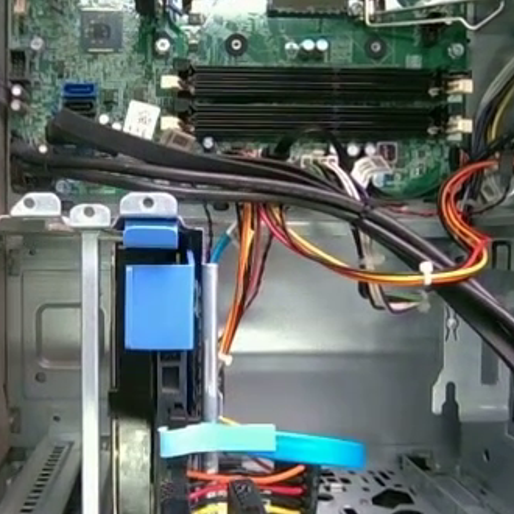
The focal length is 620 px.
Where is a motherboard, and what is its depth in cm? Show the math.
Pixel: (189, 13)
Opposite edges: (10, 39), (466, 39)
Apparent span = 466 - 10 = 456 px
Real span ≈ 24.4 cm
Depth = focal length · real span / apparent span = 620 · 24.4 / 456 = 33.2 cm
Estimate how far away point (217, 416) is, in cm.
20.3
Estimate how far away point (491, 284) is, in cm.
31.0
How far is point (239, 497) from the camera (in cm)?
14.3
